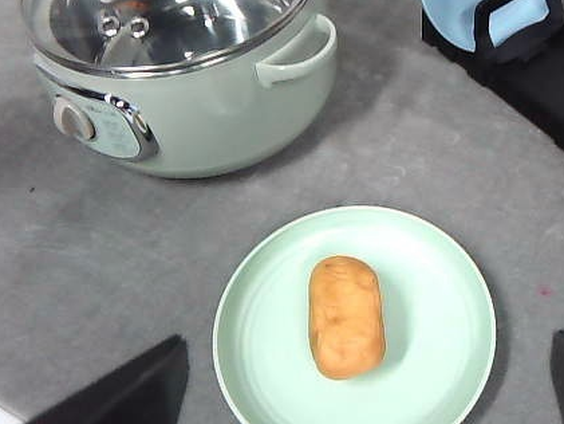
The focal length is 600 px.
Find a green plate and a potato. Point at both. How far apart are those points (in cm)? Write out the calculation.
Green plate: at (371, 420), depth ~ 40.9 cm
Potato: at (347, 326), depth ~ 39.8 cm
Gap in the image plane ~ 6.7 cm
Depth gap = 40.9 - 39.8 = 1.1 cm
Straight-line distance = sqrt(gap in the image plane**2 + depth gap**2) = sqrt(6.7**2 + 1.1**2) = 6.8 cm
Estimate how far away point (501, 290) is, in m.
0.468
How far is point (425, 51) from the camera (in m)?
0.628
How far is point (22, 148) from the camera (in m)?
0.577
